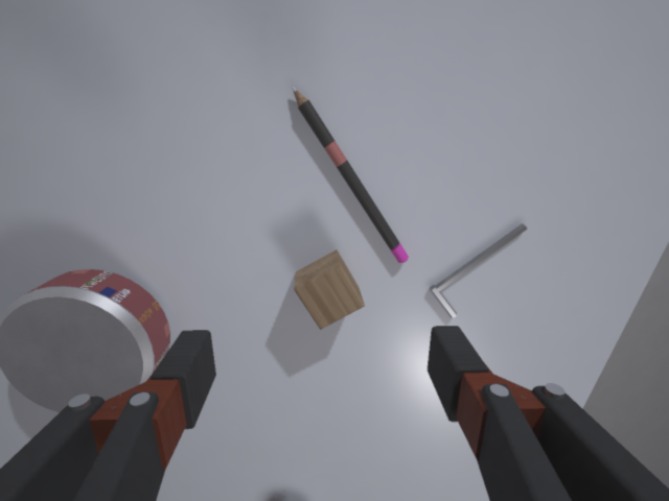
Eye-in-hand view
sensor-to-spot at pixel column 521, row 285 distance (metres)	0.241
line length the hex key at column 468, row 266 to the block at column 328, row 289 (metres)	0.096
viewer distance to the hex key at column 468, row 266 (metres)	0.229
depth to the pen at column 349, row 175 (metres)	0.203
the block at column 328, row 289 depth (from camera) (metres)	0.200
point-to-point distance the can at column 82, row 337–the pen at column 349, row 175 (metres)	0.173
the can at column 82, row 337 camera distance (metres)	0.194
